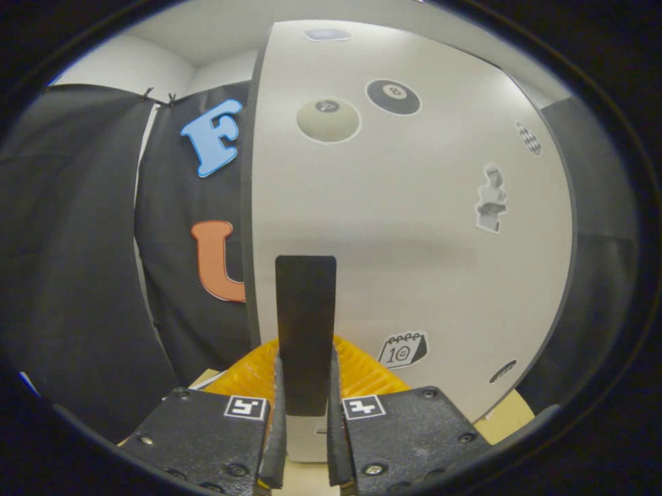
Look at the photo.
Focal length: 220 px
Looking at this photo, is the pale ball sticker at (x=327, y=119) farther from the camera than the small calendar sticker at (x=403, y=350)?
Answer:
Nope
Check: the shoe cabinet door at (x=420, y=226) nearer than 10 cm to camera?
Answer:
Nope
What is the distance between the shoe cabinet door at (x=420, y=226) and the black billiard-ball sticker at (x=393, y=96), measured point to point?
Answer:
14 cm
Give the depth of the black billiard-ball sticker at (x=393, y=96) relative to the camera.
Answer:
15 cm
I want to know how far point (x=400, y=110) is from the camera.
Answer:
15 cm
